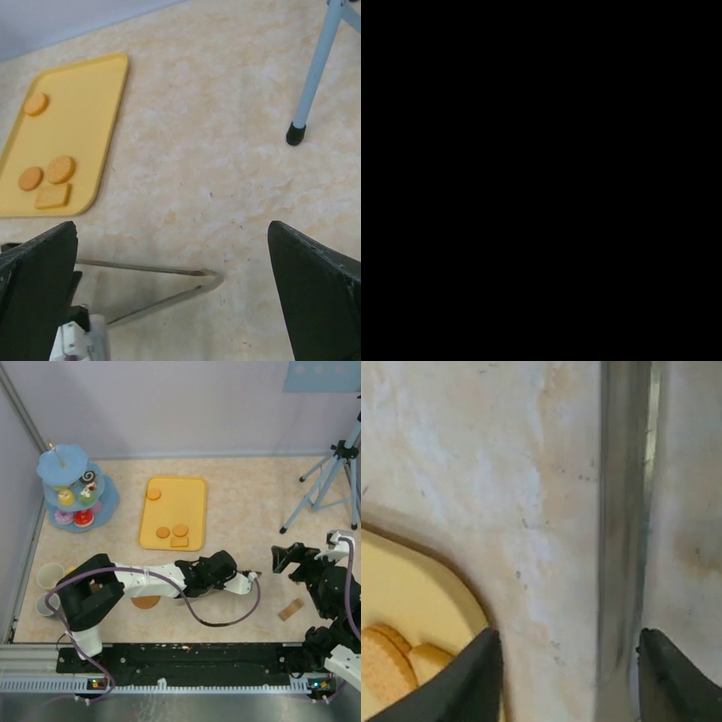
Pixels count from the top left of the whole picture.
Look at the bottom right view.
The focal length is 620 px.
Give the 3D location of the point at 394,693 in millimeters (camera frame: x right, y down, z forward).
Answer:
(-70, 72, 292)

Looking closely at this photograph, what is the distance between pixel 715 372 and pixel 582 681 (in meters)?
0.120

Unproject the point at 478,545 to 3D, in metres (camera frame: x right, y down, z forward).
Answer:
(-0.022, 0.001, 0.222)

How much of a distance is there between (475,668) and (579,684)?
0.357 ft

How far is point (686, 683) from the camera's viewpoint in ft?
0.350

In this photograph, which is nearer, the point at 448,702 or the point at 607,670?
the point at 448,702

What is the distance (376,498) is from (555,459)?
4.09 inches

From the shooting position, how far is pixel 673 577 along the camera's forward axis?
0.168 meters

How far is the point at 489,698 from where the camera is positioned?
11.6 centimetres

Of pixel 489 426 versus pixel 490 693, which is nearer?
pixel 490 693

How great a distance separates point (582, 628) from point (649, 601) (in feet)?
0.110

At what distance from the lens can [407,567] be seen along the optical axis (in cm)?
24.7

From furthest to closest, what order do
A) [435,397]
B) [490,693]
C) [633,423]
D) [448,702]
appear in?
[435,397]
[633,423]
[490,693]
[448,702]

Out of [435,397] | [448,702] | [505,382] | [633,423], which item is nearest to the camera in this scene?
[448,702]

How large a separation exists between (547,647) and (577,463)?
7.5 cm

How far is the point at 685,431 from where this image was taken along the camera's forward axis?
0.147 meters

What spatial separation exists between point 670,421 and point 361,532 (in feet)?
0.509

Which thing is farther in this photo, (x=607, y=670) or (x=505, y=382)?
(x=607, y=670)

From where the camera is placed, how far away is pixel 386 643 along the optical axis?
0.281 m

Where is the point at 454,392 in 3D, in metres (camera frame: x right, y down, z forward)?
(-0.027, -0.046, 0.196)

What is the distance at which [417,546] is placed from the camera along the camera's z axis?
0.250m

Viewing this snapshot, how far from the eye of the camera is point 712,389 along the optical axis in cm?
13.8

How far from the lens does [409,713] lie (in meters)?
0.093
